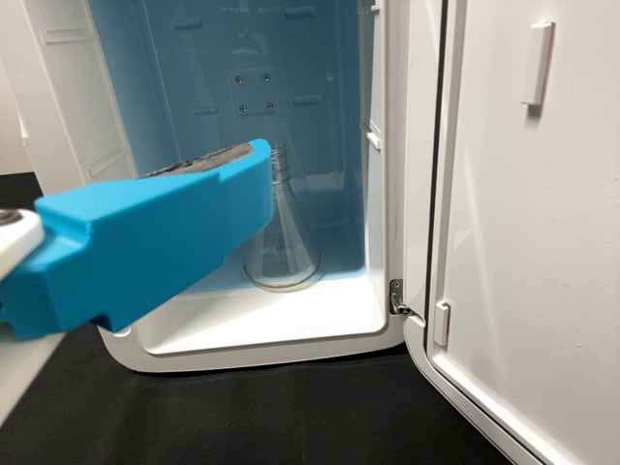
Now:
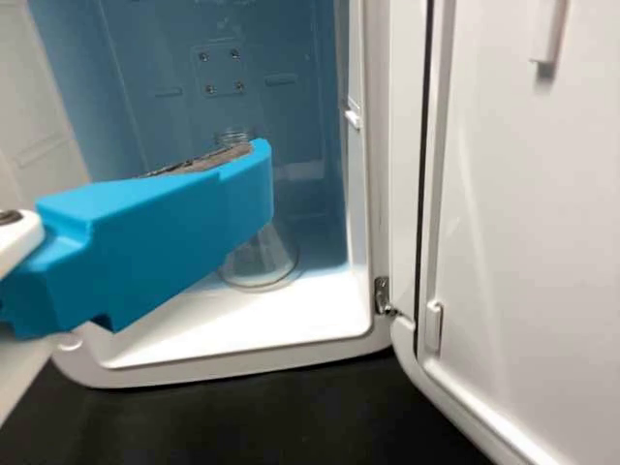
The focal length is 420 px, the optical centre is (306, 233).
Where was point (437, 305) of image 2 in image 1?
[445, 305]
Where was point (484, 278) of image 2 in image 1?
[486, 281]
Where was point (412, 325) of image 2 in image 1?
[422, 323]
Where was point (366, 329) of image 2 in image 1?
[381, 327]
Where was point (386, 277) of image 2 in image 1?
[400, 280]
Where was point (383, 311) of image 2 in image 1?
[396, 310]
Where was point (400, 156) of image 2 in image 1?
[415, 174]
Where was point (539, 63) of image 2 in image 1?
[528, 105]
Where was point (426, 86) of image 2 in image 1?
[438, 117]
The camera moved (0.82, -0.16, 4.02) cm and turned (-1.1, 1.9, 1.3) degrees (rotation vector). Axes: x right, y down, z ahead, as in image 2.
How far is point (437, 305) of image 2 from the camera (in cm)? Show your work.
In image 1: (445, 305)
Lens distortion: small
Without the rotation = (445, 305) rotated by (1.1, -1.9, -1.3) degrees = (431, 293)
Shift in y = 293 - 305 = -12 px
Pixels from centre = 293 - 233 = 60 px
Depth = (focal length × move down - pixels from centre × move ahead) / shift = (420 × (-0.16) - 60 × 4.02) / (-12) = (-67.2 - 241.2) / (-12) = -308.4 / (-12) = 25.7 cm
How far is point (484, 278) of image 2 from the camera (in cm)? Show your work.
In image 1: (486, 281)
Lens distortion: small
Without the rotation = (486, 281) rotated by (1.1, -1.9, -1.3) degrees = (470, 268)
Shift in x = 470 - 484 = -14 px
Pixels from centre = 470 - 306 = 164 px
Depth = (focal length × move right - pixels from centre × move ahead) / shift = (420 × 0.82 - 164 × 4.02) / (-14) = (344.4 - 659.28) / (-14) = -314.88 / (-14) = 22.5 cm
